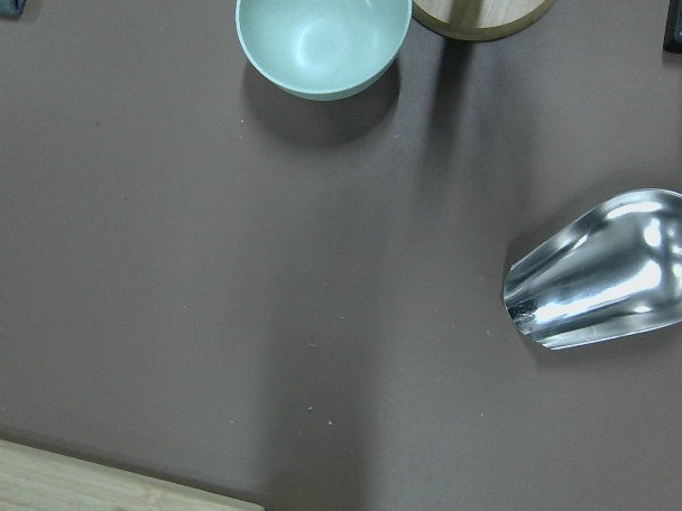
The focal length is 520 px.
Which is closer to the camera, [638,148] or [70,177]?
[638,148]

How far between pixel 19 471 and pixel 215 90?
35.2cm

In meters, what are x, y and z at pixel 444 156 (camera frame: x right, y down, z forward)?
(0.085, -0.081, 0.424)

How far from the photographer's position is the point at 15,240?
456mm

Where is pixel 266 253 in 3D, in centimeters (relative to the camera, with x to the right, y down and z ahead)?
(-6.2, -0.1, 43.0)

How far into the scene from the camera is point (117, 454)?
423 mm

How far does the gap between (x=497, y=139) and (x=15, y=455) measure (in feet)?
1.53

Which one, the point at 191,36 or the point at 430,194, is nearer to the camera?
the point at 430,194

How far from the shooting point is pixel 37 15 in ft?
1.58

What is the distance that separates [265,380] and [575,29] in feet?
1.26

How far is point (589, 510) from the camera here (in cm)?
38.0

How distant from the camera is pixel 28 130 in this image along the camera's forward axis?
1.534 feet

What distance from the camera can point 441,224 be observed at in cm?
41.8

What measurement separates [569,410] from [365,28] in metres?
0.34

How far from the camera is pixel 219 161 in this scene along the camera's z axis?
0.45 meters

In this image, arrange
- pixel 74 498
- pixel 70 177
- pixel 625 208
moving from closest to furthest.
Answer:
1. pixel 625 208
2. pixel 74 498
3. pixel 70 177

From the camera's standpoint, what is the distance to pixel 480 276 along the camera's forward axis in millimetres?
409
